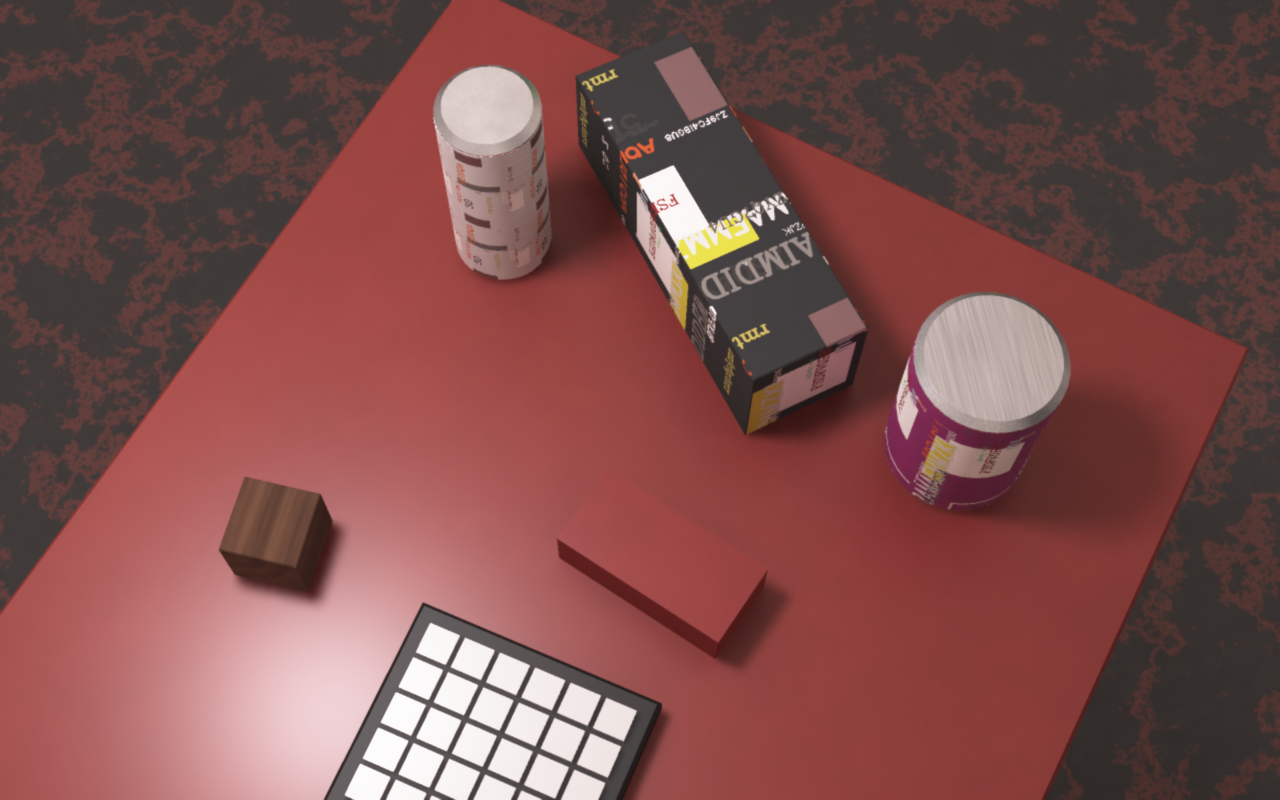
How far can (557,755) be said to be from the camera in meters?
0.824

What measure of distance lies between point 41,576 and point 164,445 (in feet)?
0.297

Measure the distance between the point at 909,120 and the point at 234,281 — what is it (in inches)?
30.28

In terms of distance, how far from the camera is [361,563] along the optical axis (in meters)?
0.881

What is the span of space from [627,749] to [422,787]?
9.9 cm

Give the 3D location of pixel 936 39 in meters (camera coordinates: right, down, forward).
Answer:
(0.343, -0.416, 1.989)

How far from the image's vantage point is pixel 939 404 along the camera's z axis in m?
0.803

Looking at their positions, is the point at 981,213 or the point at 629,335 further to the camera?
the point at 981,213

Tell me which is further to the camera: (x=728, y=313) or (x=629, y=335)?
(x=629, y=335)

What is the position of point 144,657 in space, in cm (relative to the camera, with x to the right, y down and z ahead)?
(-24.8, 12.9, 86.0)

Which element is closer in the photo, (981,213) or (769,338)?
(769,338)

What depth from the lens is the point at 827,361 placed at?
87.5cm

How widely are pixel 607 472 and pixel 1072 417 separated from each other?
9.96 inches

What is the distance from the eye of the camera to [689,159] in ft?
2.959

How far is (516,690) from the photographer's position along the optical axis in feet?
2.747

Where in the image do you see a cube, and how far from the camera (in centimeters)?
[276,534], 84.6 centimeters

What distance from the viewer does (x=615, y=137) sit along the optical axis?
2.976 ft

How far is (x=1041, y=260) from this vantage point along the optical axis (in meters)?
0.958
